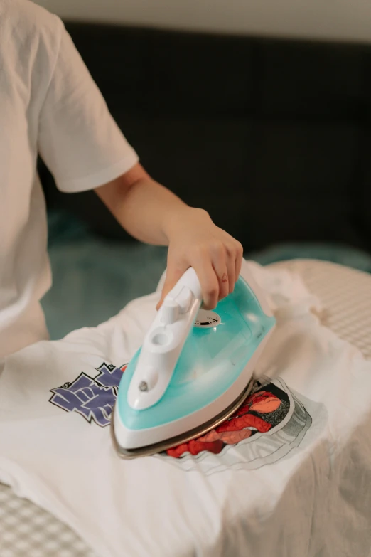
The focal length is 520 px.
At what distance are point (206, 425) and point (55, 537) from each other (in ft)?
0.52

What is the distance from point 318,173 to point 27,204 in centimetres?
86

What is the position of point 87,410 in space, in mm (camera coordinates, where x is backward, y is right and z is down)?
(-492, -93, 124)

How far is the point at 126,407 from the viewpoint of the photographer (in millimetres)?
445

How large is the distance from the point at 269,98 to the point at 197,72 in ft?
0.60

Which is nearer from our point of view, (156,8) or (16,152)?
(16,152)

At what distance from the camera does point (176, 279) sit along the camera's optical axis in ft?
1.69

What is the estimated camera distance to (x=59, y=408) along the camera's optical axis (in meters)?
0.49

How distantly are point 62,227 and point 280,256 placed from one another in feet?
1.68

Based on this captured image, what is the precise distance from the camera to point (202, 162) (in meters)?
1.19

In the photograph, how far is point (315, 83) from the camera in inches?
47.8

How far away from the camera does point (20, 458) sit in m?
0.43

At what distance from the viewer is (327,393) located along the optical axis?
0.55 meters

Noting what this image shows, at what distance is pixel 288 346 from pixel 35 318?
0.31m

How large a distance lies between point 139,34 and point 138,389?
2.89 feet

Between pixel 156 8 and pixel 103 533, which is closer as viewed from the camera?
pixel 103 533

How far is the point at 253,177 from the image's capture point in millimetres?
1229

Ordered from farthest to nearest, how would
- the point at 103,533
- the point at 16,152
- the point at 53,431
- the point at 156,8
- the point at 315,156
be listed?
the point at 315,156 > the point at 156,8 > the point at 16,152 > the point at 53,431 > the point at 103,533

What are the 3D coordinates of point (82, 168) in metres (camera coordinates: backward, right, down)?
(-0.65, -0.13, -0.14)

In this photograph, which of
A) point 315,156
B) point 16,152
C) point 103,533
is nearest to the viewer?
point 103,533

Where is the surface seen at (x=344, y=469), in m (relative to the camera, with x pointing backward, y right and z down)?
(-0.50, 0.15, 0.18)

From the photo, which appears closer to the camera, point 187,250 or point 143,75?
point 187,250

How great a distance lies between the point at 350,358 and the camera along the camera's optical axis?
60 cm
